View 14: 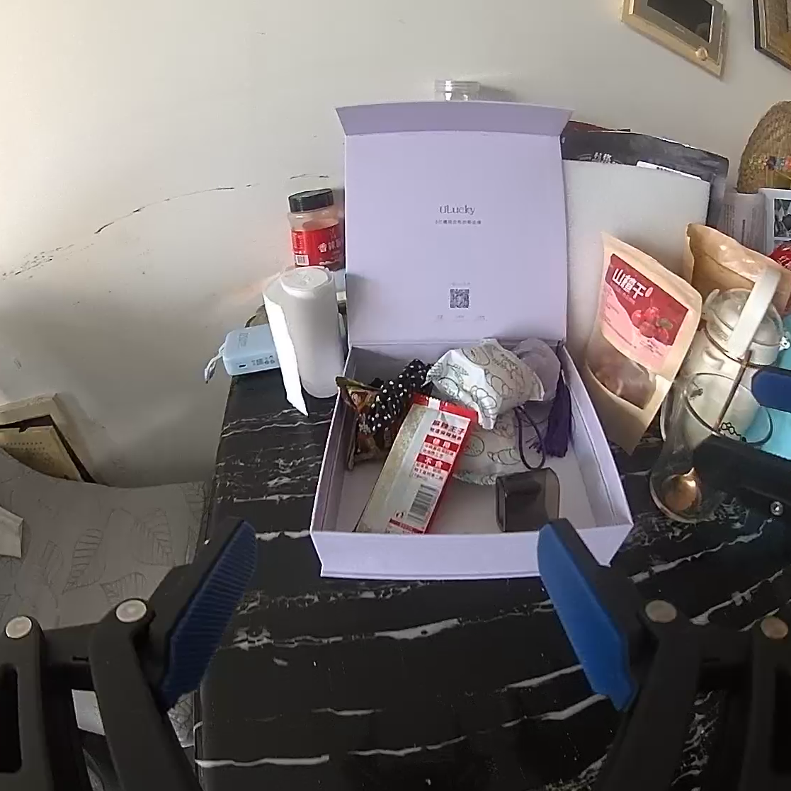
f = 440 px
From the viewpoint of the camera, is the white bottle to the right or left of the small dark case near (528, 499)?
Left.

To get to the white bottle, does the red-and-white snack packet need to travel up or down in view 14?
Up.

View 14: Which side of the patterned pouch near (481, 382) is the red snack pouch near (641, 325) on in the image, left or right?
Right.

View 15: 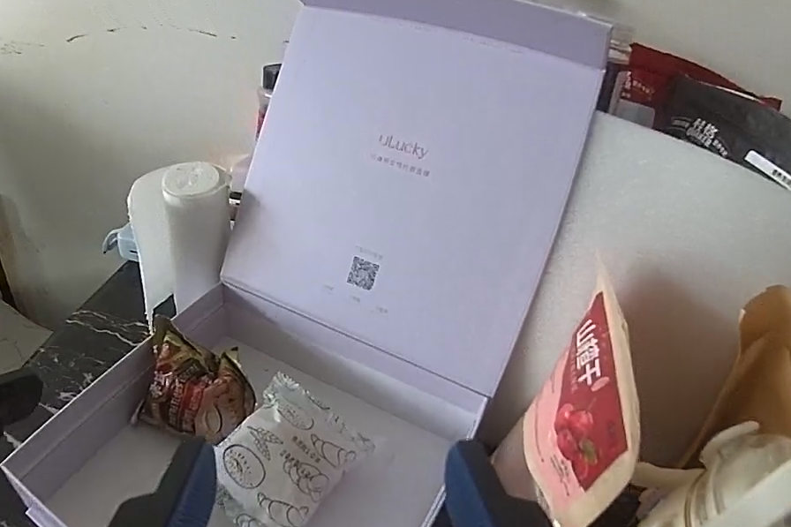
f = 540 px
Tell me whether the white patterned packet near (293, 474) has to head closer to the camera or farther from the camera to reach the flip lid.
Closer.

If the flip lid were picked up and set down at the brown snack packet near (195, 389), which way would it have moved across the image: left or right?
Left.

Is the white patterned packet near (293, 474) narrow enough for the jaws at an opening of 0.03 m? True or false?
False.

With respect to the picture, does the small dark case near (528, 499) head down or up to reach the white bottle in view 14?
Up.

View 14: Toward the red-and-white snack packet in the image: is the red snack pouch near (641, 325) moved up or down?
Down.

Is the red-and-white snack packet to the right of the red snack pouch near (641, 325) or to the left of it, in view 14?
Left.

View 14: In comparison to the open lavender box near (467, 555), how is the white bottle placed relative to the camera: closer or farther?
Farther.

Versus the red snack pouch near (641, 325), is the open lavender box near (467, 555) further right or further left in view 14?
Left.

